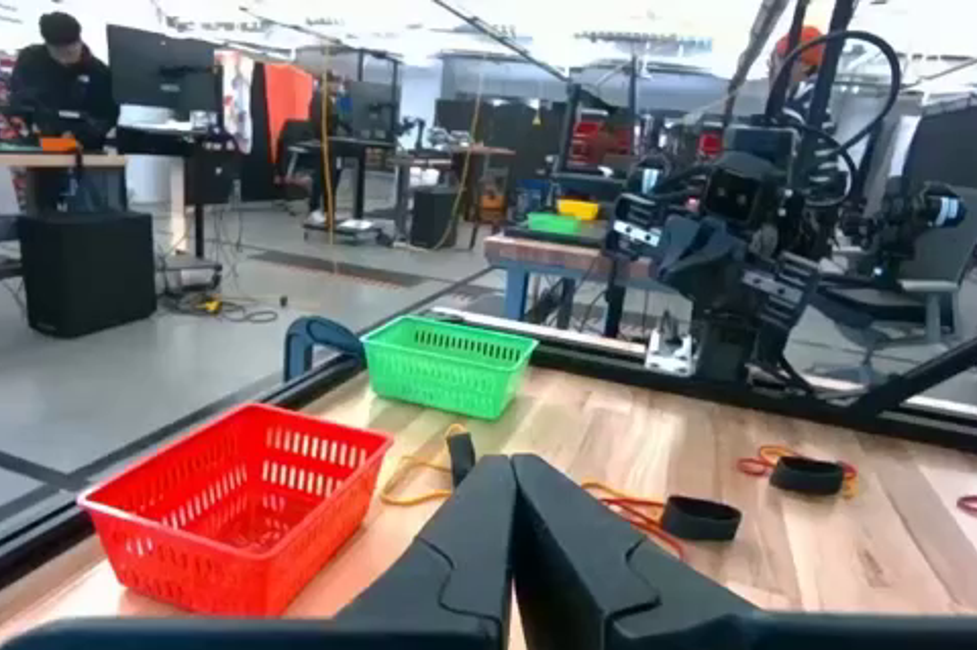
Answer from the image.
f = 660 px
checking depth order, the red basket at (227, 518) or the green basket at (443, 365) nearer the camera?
red basket
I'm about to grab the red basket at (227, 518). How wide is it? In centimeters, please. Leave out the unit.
16.8
